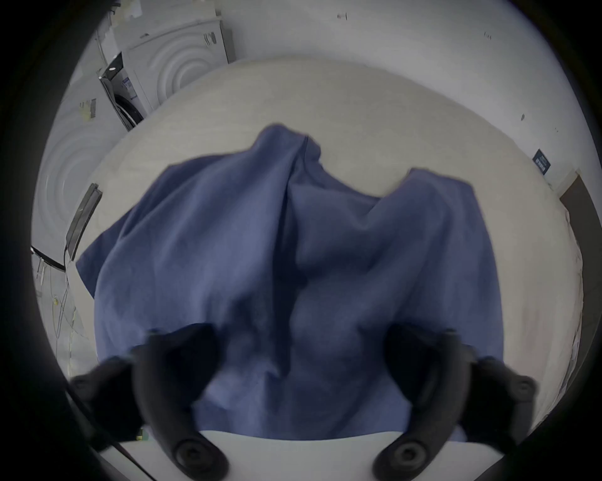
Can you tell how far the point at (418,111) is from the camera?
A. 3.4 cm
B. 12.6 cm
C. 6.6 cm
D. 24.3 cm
D. 24.3 cm

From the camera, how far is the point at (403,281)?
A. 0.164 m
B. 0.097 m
B. 0.097 m

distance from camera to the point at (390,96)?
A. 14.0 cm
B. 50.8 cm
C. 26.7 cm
C. 26.7 cm

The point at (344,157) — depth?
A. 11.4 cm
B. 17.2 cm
B. 17.2 cm

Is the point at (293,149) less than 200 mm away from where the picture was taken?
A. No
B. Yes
B. Yes

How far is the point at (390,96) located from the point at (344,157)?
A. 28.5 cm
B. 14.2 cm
A. 28.5 cm

